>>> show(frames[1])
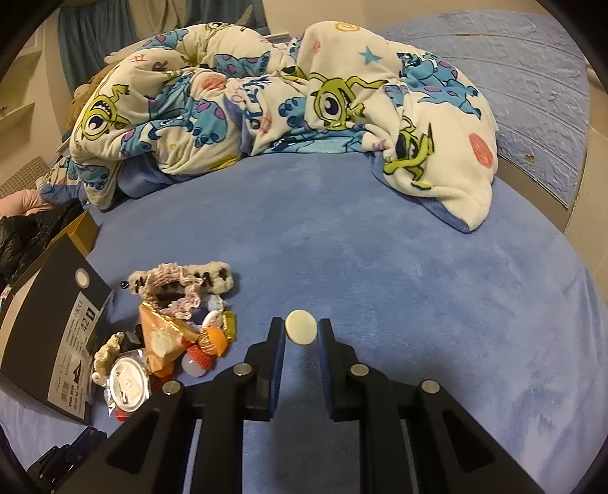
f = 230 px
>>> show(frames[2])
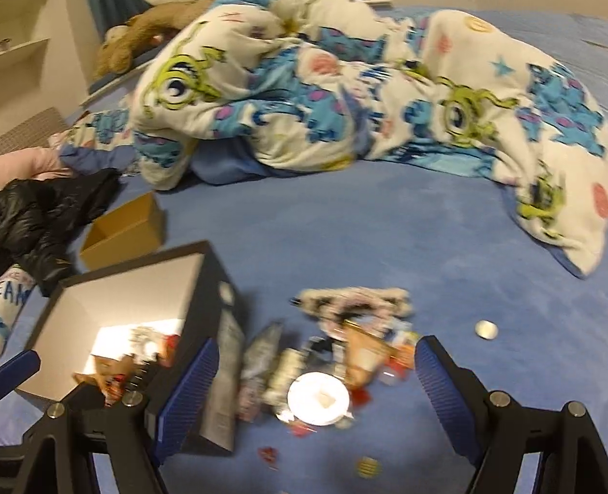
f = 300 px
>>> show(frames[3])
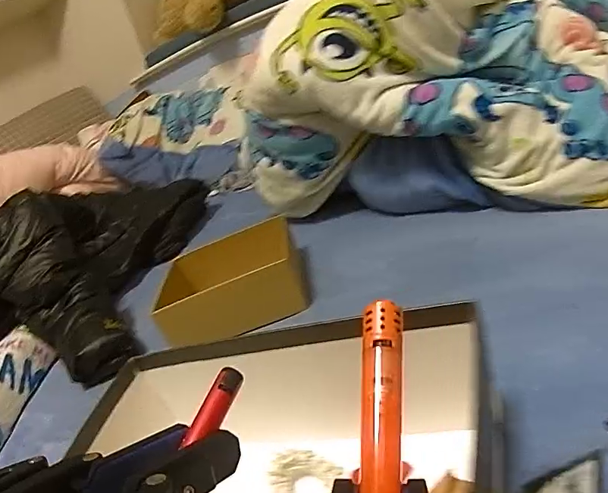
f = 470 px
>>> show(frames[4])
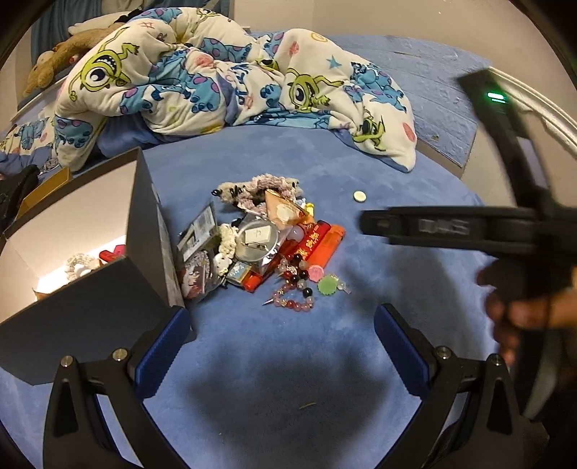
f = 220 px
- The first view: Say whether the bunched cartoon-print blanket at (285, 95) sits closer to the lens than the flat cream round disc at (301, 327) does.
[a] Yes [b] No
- [b]
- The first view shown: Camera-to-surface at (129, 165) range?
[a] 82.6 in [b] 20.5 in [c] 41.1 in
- [b]
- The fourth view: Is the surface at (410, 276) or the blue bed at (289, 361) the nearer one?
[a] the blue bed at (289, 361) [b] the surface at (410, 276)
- [a]
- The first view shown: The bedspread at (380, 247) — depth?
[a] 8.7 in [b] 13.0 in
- [a]
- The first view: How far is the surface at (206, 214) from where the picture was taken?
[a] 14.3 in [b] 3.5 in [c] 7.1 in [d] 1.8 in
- [a]
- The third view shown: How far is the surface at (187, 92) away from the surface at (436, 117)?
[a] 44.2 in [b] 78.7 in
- [a]
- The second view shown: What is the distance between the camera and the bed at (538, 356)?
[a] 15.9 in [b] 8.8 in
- [b]
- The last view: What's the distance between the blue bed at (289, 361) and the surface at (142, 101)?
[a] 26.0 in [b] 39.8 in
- [a]
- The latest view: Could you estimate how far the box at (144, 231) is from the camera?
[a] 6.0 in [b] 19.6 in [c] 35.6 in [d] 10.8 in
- [a]
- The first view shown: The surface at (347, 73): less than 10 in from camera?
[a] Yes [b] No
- [b]
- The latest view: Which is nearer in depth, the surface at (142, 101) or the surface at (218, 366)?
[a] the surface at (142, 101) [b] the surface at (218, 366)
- [b]
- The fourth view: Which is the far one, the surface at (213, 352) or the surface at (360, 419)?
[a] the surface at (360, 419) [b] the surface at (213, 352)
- [b]
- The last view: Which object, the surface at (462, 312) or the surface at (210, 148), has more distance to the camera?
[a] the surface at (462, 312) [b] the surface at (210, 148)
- [b]
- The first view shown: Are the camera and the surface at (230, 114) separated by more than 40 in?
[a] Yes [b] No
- [b]
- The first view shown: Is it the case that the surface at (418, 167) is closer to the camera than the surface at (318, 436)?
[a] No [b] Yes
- [a]
